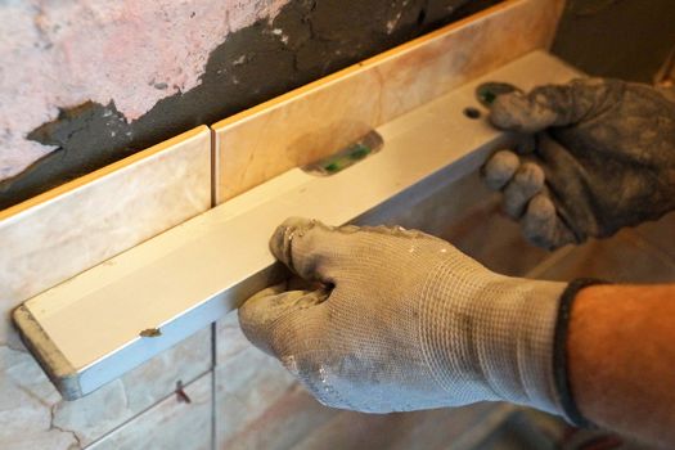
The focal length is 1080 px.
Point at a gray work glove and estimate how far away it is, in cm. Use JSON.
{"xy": [404, 322], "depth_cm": 61.8}
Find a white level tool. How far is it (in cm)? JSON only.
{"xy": [242, 233], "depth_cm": 68.1}
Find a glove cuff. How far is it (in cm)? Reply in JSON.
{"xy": [562, 352], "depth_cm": 56.8}
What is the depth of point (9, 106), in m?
0.560
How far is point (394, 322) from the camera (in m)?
0.621
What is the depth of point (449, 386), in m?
0.620
